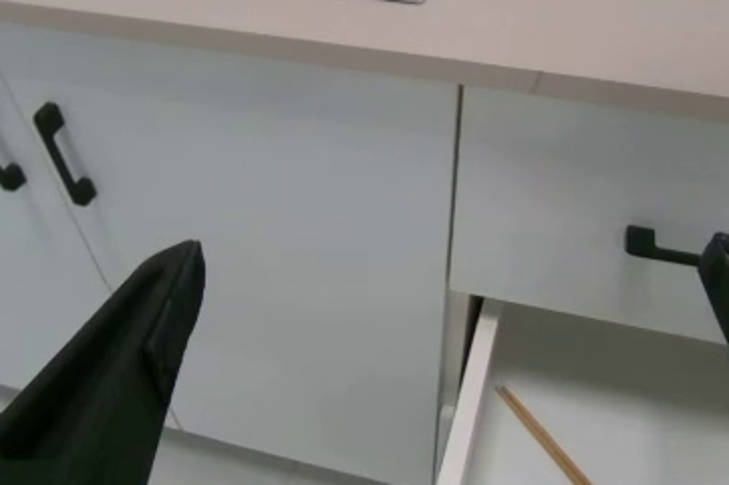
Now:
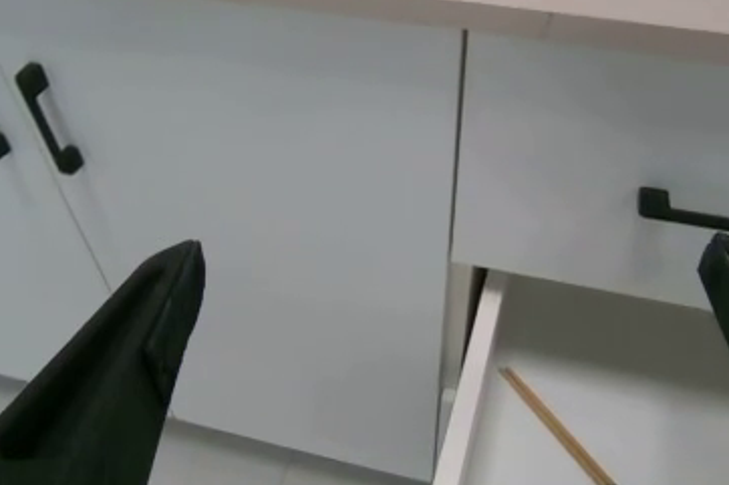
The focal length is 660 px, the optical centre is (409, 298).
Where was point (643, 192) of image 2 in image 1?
[630, 230]
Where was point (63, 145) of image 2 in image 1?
[77, 178]
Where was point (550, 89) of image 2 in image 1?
[542, 138]
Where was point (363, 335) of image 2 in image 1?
[364, 357]
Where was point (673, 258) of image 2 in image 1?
[660, 293]
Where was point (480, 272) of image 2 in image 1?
[476, 300]
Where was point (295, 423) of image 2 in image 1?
[297, 437]
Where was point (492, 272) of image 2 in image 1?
[488, 300]
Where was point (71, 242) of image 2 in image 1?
[82, 266]
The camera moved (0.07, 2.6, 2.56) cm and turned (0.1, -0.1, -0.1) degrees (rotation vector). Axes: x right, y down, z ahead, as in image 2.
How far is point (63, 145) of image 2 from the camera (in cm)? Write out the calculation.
Match in image 1: (77, 178)
Lens distortion: small
Corrected for the turn = (77, 178) rotated by (-0.1, 0.1, 0.1) degrees = (79, 179)
Shift in y = 179 - 145 = 34 px
Pixels from centre = 179 - 298 = -119 px
Depth = (focal length · move down - pixels from centre · move ahead) / shift = (660 · 2.6 - (-119) · 2.56) / 34 = (1716 - (-304.64)) / 34 = 2020.64 / 34 = 59.4 cm
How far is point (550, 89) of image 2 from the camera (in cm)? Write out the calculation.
Match in image 1: (542, 138)
Lens distortion: small
Corrected for the turn = (542, 138) rotated by (-0.1, 0.1, 0.1) degrees = (543, 139)
Shift in y = 139 - 89 = 50 px
Pixels from centre = 139 - 298 = -159 px
Depth = (focal length · move down - pixels from centre · move ahead) / shift = (660 · 2.6 - (-159) · 2.56) / 50 = (1716 - (-407.04)) / 50 = 2123.04 / 50 = 42.5 cm
